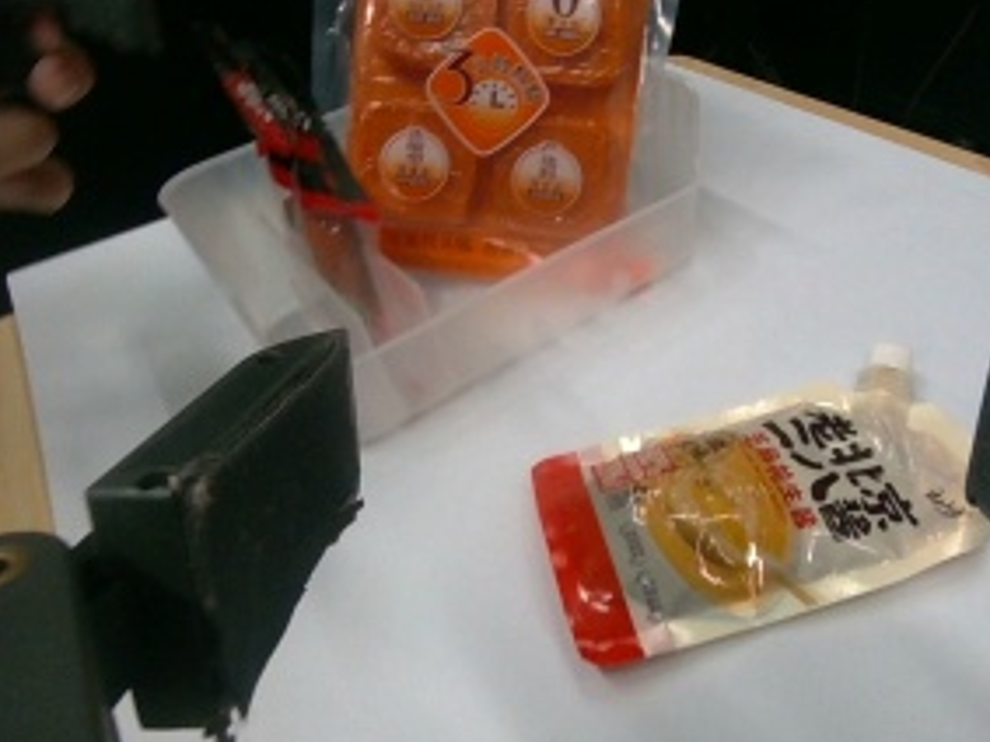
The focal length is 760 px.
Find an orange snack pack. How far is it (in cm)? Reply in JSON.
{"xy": [501, 15], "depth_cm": 37.1}
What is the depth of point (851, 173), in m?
0.46
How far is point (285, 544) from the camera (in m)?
0.07
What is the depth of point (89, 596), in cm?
6.2
